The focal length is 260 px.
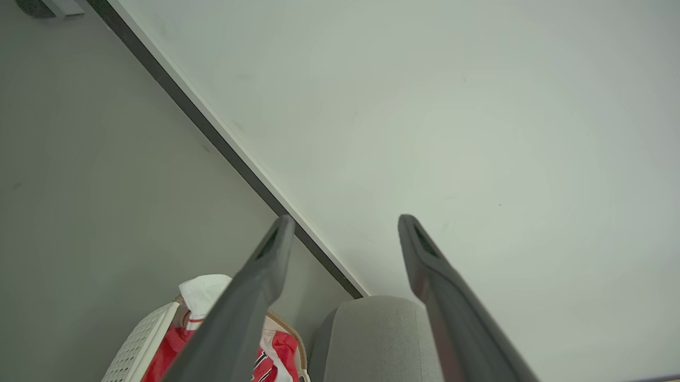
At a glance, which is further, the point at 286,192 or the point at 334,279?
the point at 334,279

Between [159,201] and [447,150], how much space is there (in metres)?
0.659

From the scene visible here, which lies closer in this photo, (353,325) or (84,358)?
(84,358)

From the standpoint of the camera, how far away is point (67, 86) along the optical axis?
0.445 m

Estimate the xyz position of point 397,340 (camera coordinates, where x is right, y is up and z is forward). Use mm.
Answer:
(128, -311, 577)

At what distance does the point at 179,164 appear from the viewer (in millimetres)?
596

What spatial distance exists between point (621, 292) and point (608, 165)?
568 millimetres

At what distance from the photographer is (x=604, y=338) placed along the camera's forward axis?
1.006m

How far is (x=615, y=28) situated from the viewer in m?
0.446

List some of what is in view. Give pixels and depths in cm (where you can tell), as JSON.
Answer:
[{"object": "seat", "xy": [374, 333], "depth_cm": 60.8}, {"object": "clothing", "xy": [172, 348]}]

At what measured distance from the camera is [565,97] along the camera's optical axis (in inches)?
20.83

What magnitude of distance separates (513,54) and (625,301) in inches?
39.46

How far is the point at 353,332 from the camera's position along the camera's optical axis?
0.640m

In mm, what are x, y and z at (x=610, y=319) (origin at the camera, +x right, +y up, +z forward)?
(1041, -452, 934)

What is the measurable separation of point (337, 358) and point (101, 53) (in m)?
0.858

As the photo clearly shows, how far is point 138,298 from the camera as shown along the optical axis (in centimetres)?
43.3

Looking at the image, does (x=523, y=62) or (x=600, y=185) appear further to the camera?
(x=600, y=185)

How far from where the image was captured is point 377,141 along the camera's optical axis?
2.115ft
